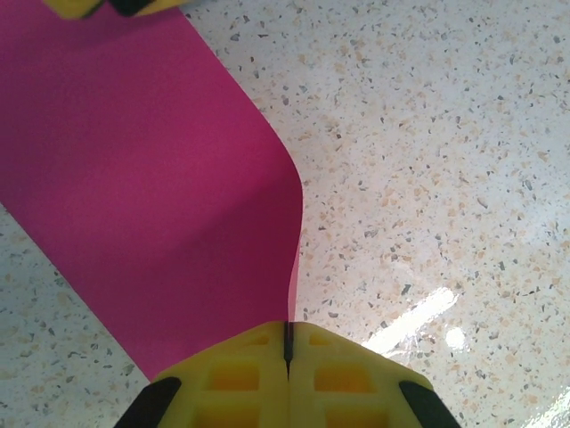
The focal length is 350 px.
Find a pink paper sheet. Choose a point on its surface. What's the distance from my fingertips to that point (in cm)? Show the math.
Where the fingertips would meet: pixel (289, 341), depth ≈ 9.3 cm
Pink paper sheet: pixel (147, 176), depth ≈ 13.4 cm
Forward = object depth - fingertip depth = 13.4 - 9.3 = 4.1 cm
Right of the fingertips ≈ -5.4 cm
Down from the fingertips ≈ -4.9 cm
Straight-line distance = √(forward² + right² + down²) = √(4.1² + (-5.4)² + (-4.9)²) = 8.4 cm
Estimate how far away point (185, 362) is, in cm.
6.8
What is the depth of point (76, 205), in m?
0.129
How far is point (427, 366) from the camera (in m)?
0.148
